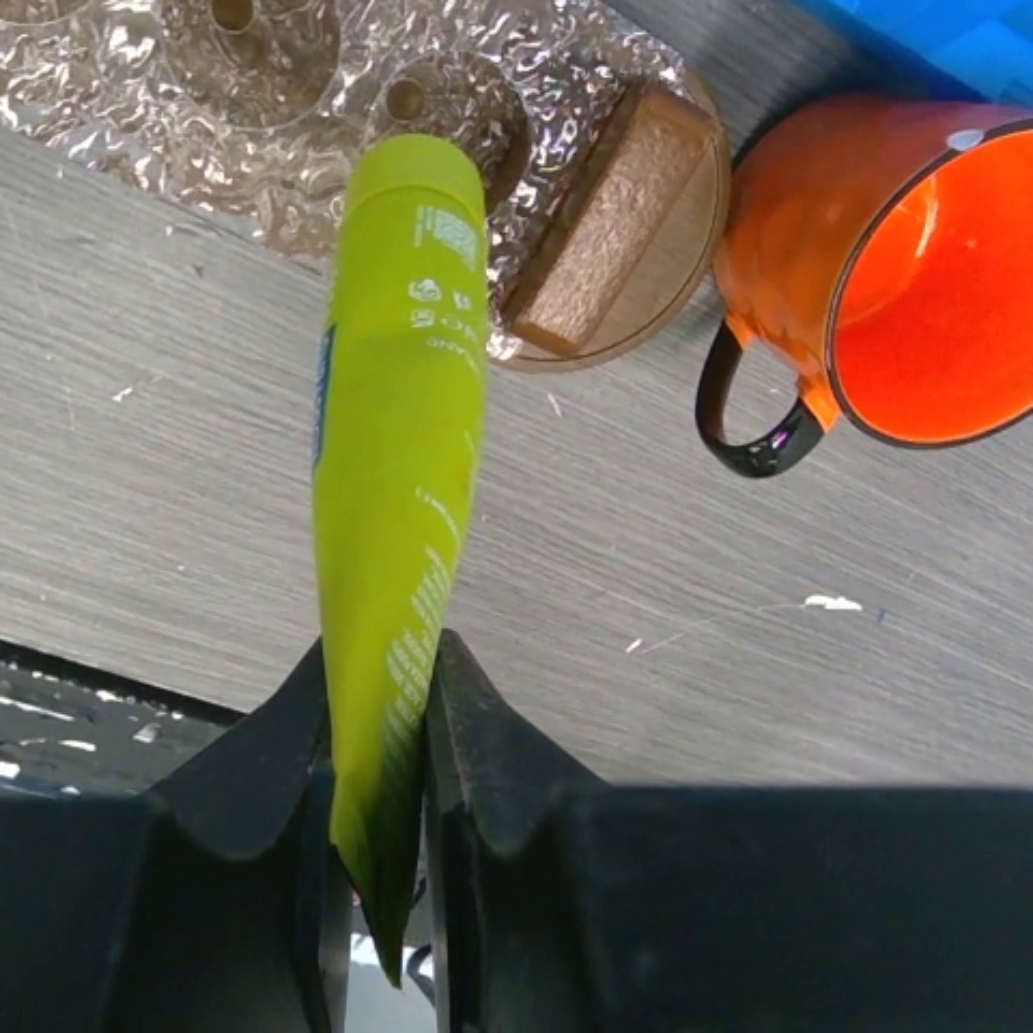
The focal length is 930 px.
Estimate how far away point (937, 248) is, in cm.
31.1
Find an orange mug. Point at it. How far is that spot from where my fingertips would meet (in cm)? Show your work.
Where the fingertips would meet: pixel (387, 641), depth ≈ 14.9 cm
Orange mug: pixel (939, 220), depth ≈ 30.8 cm
Forward = object depth − fingertip depth = 30.8 − 14.9 = 15.9 cm
Right of the fingertips ≈ 18.1 cm
Down from the fingertips ≈ -12.1 cm
Distance = √(forward² + right² + down²) = √(15.9² + 18.1² + (-12.1)²) = 27.0 cm
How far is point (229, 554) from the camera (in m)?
0.351
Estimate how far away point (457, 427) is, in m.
0.133
